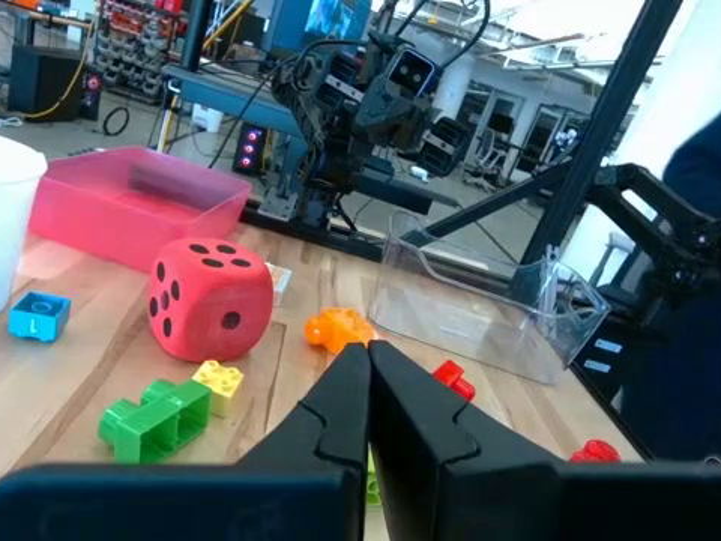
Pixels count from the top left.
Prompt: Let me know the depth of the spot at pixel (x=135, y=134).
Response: 4.310 meters

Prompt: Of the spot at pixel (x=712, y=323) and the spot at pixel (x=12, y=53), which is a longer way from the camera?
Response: the spot at pixel (x=12, y=53)

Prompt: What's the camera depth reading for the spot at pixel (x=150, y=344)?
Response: 0.386 meters

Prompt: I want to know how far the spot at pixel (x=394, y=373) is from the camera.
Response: 0.087 meters

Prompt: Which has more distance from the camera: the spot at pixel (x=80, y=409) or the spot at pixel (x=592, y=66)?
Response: the spot at pixel (x=592, y=66)

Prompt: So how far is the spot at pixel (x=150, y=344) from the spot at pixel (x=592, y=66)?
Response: 4.931 meters

